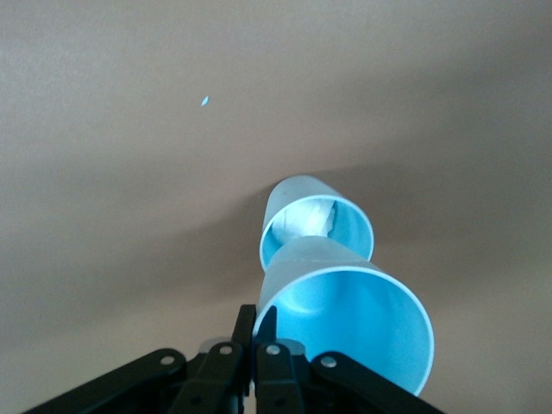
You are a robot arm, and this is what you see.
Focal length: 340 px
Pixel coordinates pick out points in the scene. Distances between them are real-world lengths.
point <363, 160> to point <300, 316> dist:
14.4 cm
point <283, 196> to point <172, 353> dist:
14.7 cm
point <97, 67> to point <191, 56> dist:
7.0 cm
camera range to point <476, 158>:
29.4 cm
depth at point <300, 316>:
21.3 cm
